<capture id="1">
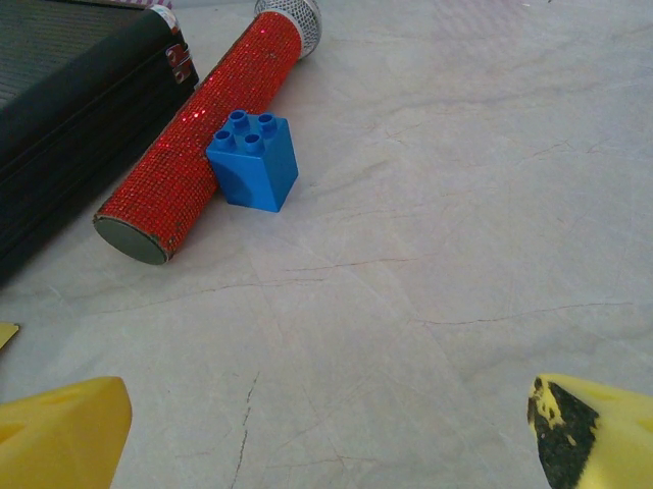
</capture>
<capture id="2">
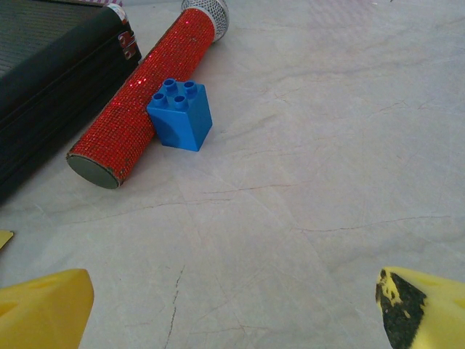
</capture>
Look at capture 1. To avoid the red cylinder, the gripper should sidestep right.
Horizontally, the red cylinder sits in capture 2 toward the left.
